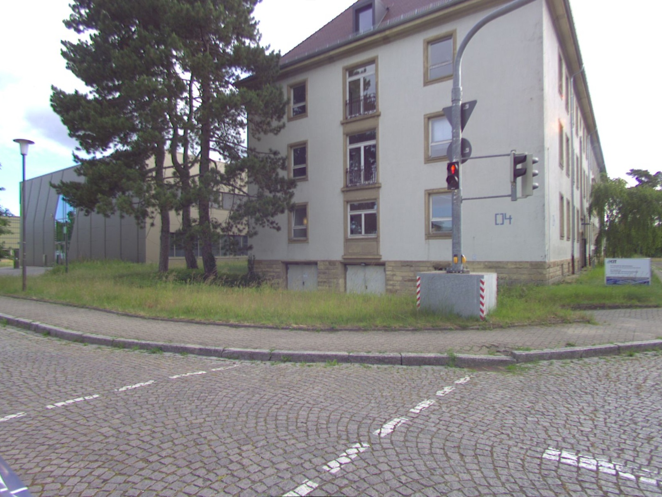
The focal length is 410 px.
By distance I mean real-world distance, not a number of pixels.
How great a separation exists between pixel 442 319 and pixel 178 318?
5.61 metres

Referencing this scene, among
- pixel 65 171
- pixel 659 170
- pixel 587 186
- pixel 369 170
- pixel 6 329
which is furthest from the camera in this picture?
pixel 659 170

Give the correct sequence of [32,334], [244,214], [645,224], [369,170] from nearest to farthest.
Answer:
[32,334], [244,214], [369,170], [645,224]

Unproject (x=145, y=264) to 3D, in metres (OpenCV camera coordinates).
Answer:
(-14.13, 1.19, 30.80)

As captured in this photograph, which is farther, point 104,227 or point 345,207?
point 104,227

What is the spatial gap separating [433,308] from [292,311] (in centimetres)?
307

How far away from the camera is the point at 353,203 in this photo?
858 inches

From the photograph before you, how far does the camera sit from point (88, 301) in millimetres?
11195

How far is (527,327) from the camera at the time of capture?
8243 mm

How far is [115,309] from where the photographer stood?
10192mm

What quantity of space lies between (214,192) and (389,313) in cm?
1142

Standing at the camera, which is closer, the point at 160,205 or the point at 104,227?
the point at 160,205

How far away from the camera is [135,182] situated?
16957 mm

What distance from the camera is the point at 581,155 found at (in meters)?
31.3

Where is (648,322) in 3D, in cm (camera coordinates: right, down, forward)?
(701, 158, 945)

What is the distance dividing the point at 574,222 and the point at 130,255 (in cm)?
3239

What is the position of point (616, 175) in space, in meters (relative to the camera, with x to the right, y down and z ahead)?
(21.77, -5.41, 32.53)

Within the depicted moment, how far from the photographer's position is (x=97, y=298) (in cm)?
1157

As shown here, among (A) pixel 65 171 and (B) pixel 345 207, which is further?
(A) pixel 65 171

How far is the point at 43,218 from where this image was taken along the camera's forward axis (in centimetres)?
4427

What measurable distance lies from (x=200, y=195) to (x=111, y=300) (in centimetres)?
678

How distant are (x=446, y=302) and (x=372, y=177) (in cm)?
1289

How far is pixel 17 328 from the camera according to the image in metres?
9.10
